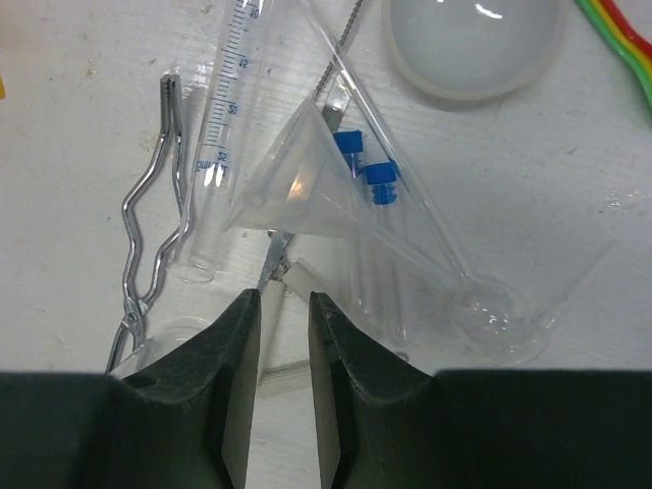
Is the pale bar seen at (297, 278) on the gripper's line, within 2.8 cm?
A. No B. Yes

A

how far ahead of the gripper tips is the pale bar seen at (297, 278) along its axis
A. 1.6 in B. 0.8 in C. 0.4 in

A

